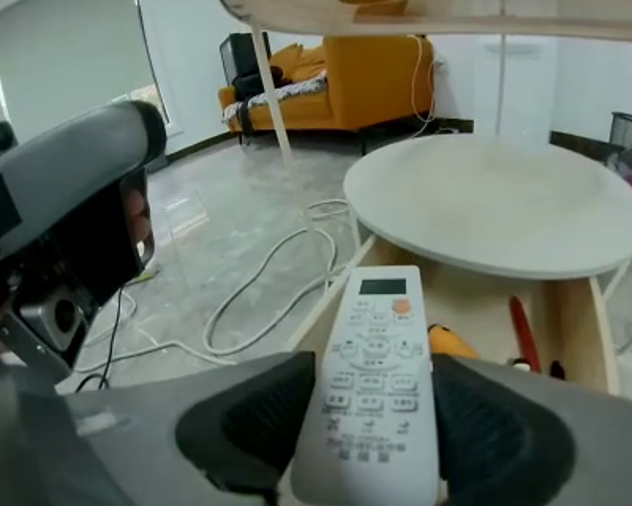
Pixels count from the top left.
> What is the direct line distance between the remote control at x=368, y=381 and the spot at x=515, y=188? I need it in m. No need to be exact.
0.30 m
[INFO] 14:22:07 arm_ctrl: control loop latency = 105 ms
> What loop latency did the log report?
105 ms
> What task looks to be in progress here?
The gripper seems to be moving a remote control into or out of an open drawer.
> Relative to the camera, is the spot at x=337, y=445 farther off than the spot at x=270, y=136? (Y/N)
N
> Is the remote control at x=368, y=381 in excess of 0.068 m from the lens? (Y/N)
Y
> Depth of the spot at x=515, y=188 from the viewer? I need it in m. No need to be exact.
0.22 m
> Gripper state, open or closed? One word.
Closed
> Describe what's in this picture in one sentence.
A gripper with black fingertips holds a white remote above an open wooden drawer next to a round white tabletop, with cables on a grey floor and a mustard-coloured sofa in the background.
